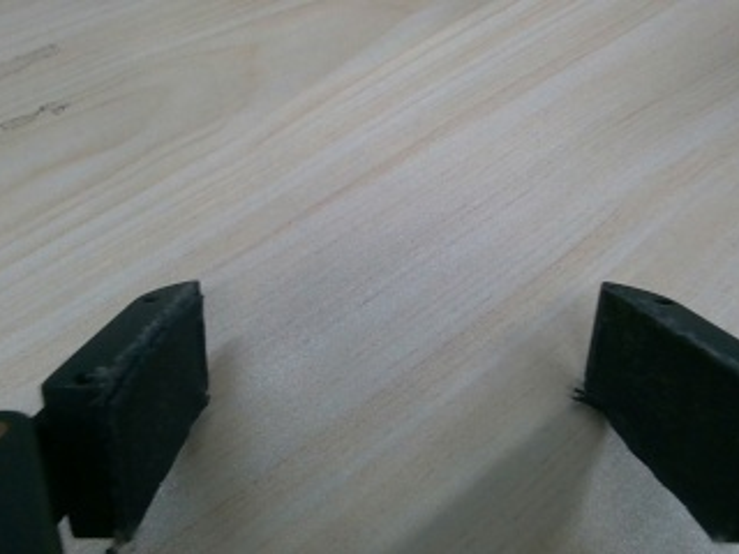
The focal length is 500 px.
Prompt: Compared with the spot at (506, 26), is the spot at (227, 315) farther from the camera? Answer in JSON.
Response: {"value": false}

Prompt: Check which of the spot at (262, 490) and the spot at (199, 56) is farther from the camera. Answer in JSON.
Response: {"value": "spot at (199, 56)"}

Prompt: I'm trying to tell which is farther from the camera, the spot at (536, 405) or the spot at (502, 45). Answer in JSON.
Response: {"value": "spot at (502, 45)"}

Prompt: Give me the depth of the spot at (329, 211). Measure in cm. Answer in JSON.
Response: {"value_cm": 12.5}

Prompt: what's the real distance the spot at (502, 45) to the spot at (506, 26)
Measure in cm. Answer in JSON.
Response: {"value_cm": 1.0}

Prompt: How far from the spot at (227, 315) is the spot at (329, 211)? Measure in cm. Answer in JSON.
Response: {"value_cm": 3.6}

